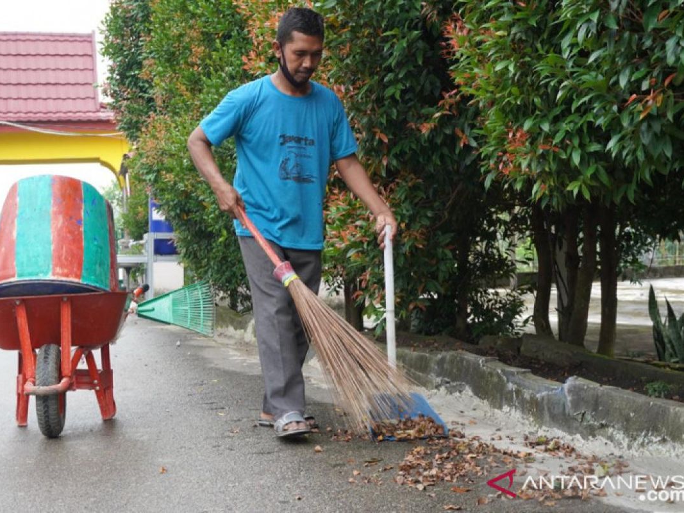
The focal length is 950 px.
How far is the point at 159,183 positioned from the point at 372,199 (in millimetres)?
6353

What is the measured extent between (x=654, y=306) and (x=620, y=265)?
199 cm

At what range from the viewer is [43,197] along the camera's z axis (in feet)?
17.3

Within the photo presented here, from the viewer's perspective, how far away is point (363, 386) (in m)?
4.52

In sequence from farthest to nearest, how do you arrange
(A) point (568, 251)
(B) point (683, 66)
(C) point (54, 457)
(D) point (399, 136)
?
1. (A) point (568, 251)
2. (D) point (399, 136)
3. (C) point (54, 457)
4. (B) point (683, 66)

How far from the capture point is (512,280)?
8.76 m

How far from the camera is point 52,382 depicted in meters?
4.89

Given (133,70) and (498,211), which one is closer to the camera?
(498,211)

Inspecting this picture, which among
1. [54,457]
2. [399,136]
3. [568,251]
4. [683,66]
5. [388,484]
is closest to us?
[683,66]

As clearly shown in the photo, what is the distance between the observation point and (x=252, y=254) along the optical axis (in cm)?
492

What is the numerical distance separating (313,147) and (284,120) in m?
0.21

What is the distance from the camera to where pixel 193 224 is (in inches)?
424

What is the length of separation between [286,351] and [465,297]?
8.59 feet

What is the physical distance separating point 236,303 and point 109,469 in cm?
648

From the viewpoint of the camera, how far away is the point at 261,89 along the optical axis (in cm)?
486

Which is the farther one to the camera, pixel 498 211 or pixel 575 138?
pixel 498 211

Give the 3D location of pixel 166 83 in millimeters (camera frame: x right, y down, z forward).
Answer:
(-1879, -1862, 10187)

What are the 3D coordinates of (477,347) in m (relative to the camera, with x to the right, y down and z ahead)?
(0.94, 0.64, 6.61)

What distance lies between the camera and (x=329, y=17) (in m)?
5.53

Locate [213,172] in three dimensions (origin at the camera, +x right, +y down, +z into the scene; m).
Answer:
(-0.63, -0.41, 4.70)

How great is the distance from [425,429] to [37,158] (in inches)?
651

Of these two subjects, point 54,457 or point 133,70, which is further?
point 133,70

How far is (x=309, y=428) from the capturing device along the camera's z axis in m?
4.69
